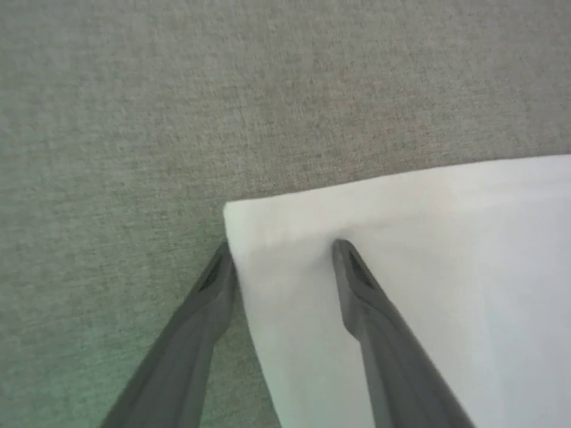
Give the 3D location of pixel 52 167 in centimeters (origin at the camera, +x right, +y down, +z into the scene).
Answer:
(-7.1, -1.4, 9.0)

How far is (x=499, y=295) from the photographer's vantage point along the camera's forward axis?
0.370 feet

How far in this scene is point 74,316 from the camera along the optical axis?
0.09 meters

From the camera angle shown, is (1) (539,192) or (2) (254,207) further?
(1) (539,192)

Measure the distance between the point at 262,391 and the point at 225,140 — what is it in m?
0.08

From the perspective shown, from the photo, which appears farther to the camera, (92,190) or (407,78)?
(407,78)

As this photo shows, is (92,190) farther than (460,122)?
No

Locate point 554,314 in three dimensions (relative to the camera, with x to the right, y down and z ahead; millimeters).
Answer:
(113, 42, 116)

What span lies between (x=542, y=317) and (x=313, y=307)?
0.325ft

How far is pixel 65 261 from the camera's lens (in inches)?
3.49

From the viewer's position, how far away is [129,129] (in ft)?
0.31

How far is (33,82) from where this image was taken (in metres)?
0.09

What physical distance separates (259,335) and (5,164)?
9.4 cm

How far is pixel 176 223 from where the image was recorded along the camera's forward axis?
94mm

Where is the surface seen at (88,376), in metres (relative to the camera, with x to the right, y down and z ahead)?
(-0.058, 0.048, 0.088)

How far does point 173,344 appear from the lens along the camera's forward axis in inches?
2.62

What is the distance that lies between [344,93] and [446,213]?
0.198 ft

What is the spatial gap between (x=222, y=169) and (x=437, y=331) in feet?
0.32

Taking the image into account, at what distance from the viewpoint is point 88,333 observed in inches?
3.48

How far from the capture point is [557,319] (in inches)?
4.59

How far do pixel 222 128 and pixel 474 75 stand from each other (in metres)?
0.11
